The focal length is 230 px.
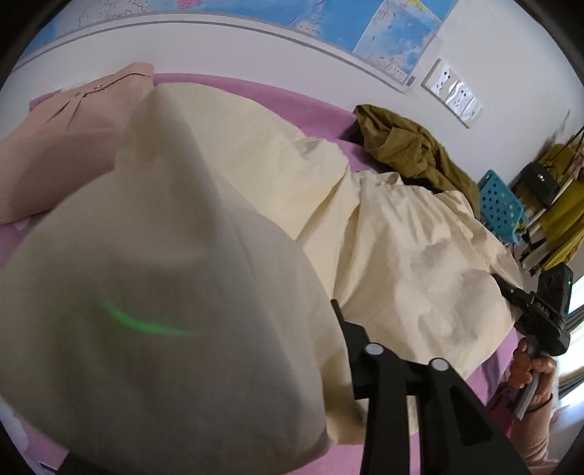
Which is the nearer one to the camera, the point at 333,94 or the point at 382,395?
the point at 382,395

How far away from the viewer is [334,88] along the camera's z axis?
0.324 m

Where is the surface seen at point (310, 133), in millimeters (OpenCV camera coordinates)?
(36, -218, 375)

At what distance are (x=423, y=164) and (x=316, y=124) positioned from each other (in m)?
0.207

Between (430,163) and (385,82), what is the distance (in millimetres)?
181

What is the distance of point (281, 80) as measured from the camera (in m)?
0.297

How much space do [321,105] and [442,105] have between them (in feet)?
1.032

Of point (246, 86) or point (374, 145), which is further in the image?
point (374, 145)

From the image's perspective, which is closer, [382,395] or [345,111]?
[382,395]

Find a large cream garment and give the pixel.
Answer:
[383, 234]

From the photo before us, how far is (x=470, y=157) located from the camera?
51.8 centimetres

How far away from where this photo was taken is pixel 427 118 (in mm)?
393

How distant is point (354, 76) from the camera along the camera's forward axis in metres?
0.304

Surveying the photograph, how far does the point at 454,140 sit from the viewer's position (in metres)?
0.456

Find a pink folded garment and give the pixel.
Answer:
[73, 132]

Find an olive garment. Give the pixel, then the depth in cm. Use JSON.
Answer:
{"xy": [408, 152], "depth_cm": 31.6}

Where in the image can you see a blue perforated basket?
[500, 205]

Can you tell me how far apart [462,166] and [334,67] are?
1.848 feet

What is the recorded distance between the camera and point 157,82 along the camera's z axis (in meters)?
0.222

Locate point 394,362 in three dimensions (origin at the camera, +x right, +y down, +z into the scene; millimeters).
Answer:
(37, 40, 68)

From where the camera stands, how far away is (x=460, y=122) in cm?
40.1
